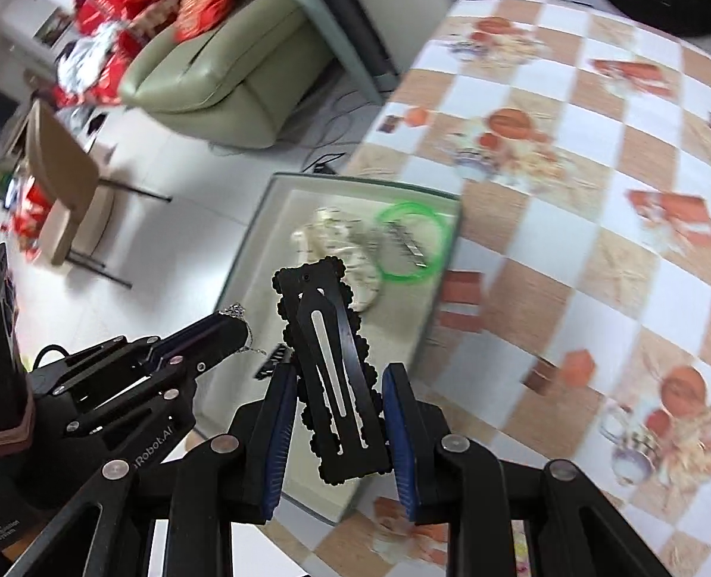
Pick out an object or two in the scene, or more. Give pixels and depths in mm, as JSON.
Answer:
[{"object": "long black hair clip", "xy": [332, 347], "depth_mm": 121}]

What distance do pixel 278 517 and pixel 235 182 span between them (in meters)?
1.28

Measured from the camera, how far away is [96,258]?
1.73 m

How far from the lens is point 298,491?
293 millimetres

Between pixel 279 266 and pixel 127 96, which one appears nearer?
pixel 279 266

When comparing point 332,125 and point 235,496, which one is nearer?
point 235,496

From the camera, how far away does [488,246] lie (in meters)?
0.30

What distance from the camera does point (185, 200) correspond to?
4.771 ft

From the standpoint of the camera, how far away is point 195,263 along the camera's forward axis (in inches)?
51.40

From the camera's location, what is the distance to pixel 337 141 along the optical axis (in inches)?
46.22

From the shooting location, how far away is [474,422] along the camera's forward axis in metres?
0.27

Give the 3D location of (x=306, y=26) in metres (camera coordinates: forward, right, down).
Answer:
(0.880, -0.137, -0.779)

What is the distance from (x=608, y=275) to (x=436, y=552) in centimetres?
26.9

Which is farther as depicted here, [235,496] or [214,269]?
[214,269]

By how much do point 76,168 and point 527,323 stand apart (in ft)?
5.21

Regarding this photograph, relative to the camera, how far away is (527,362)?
0.26m

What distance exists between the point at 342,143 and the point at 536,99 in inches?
36.34

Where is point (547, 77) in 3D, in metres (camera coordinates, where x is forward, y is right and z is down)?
(0.317, 0.216, -0.232)
